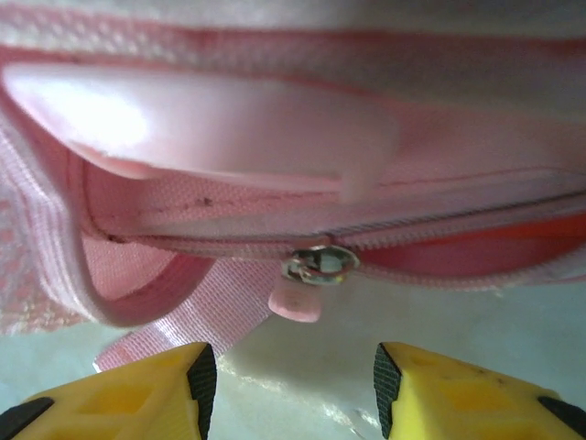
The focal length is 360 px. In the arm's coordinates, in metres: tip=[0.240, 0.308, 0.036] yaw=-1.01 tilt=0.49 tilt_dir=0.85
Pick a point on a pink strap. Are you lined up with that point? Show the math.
Pink strap: pixel (197, 316)
Where the gripper would land: (307, 330)
Gap right in the picture ≈ -0.038 m
Gap up in the picture ≈ 0.004 m
Picture right, in the arm's axes = (cos(yaw), sin(yaw)) = (cos(-1.01), sin(-1.01)) = (0.532, -0.847)
Picture up, in the arm's axes = (-sin(yaw), cos(yaw)) = (0.847, 0.532)
Move = gap right × picture right + gap up × picture up = -0.038 × (0.532, -0.847) + 0.004 × (0.847, 0.532) = (-0.017, 0.034) m
Target = tip + move = (0.240, 0.308) + (-0.017, 0.034) = (0.223, 0.342) m
Length of the move = √((-0.017)² + 0.034²) = 0.038 m
Lined up (within 0.02 m)? 0.038 ≥ 0.02, so no
